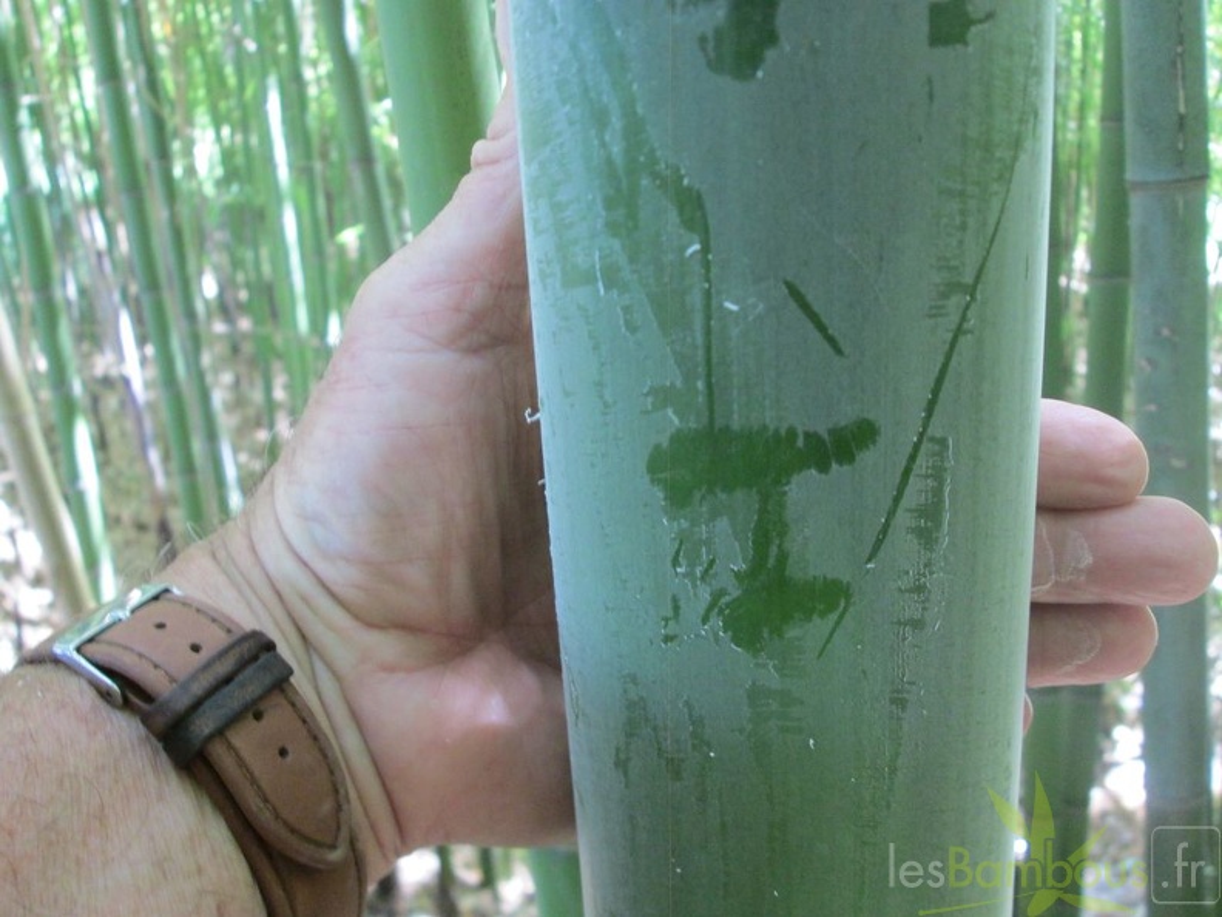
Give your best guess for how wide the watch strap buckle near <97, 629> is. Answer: The watch strap buckle near <97, 629>: about 2.2 cm.
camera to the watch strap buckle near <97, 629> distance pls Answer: Depth: 34.0 cm.
